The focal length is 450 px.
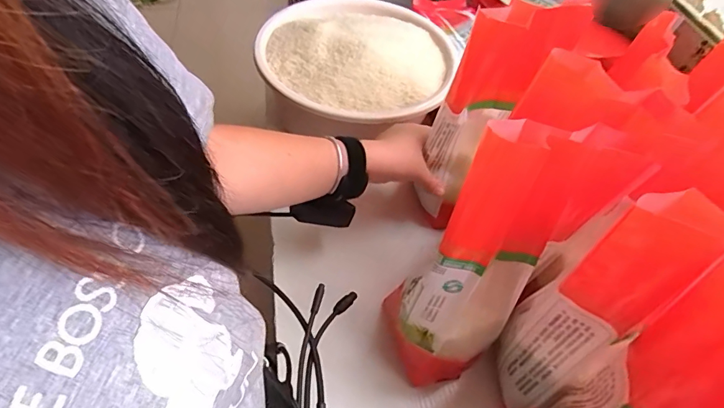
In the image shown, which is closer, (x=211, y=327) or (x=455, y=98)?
(x=211, y=327)

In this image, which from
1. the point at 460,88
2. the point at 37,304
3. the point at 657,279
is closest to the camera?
the point at 37,304

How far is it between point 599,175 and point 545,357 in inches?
6.25

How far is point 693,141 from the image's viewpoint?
323 millimetres

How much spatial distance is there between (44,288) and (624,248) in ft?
1.003

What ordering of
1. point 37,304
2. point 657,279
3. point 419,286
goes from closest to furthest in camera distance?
point 37,304 < point 657,279 < point 419,286

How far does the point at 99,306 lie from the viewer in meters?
0.147

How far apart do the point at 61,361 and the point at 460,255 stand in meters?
0.275

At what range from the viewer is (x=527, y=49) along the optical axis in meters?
0.424

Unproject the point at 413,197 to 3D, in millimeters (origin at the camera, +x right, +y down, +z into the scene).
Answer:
(65, -8, 591)

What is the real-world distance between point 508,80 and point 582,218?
0.156m

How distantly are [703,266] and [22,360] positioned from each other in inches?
12.97

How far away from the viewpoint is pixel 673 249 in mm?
278

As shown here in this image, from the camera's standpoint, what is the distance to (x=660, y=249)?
0.923 feet

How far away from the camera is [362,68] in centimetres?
57.0

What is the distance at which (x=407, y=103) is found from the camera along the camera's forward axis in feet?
1.882

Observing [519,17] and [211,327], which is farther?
[519,17]

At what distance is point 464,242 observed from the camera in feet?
1.134

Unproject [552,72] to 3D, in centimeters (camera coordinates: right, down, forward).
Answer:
(14.0, -9.8, 34.9)

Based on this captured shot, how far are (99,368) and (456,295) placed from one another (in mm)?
289

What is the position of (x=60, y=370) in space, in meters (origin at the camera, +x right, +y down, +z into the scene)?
(-0.095, 0.053, 0.133)

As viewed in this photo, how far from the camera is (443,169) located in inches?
20.95

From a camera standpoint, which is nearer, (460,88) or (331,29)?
(460,88)
